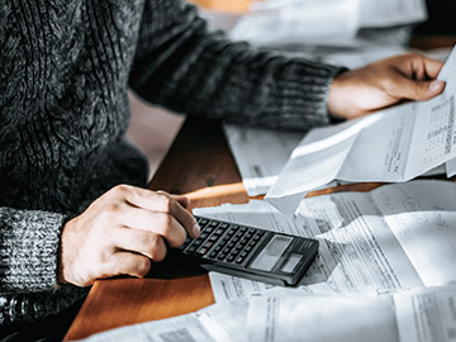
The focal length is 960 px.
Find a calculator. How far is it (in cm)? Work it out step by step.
Pixel: (250, 252)
Edges: (177, 247), (312, 261)
Size in the image = sqrt((312 - 177)**2 + (261 - 247)**2) = 136 px
Actual size ~ 13.4 cm
Depth = focal length * actual size / size in the image = 960 * 13.4 / 136 = 94.6 cm
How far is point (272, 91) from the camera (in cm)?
127.2
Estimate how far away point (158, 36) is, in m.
1.287
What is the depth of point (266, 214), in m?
1.043
